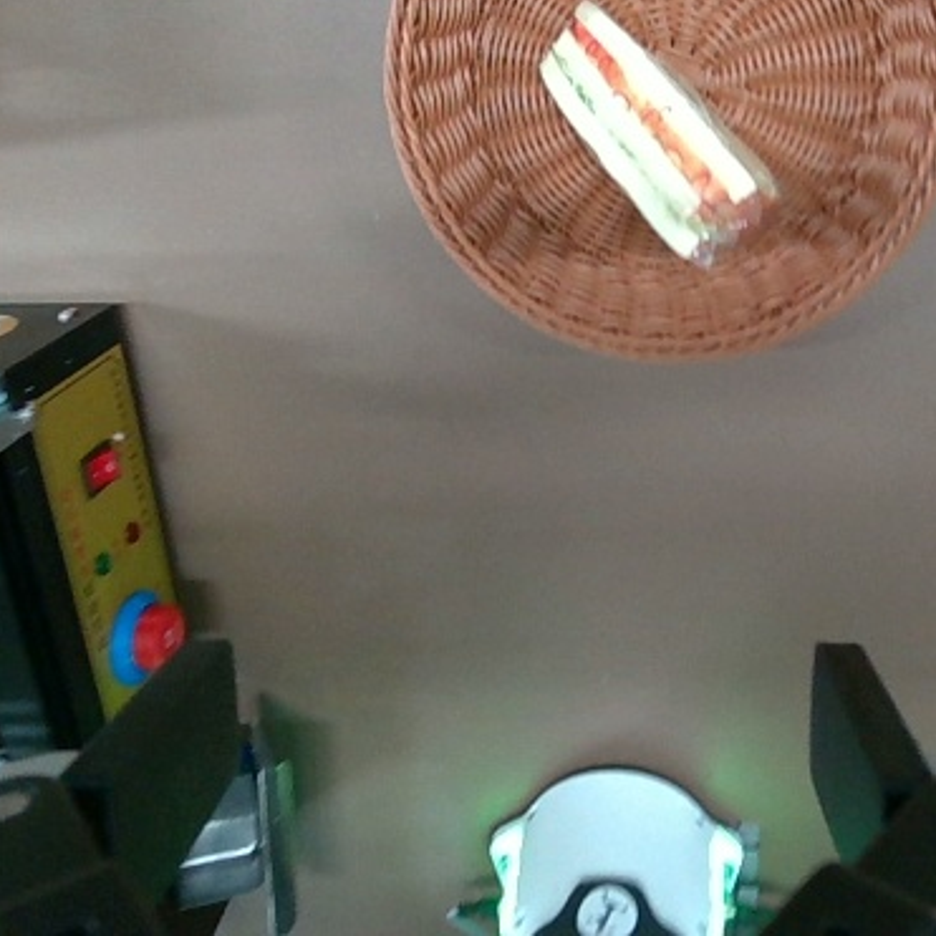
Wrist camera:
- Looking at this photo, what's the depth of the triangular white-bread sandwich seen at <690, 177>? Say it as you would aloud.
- Forty-five centimetres
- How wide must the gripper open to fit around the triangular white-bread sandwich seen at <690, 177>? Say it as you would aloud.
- Five centimetres
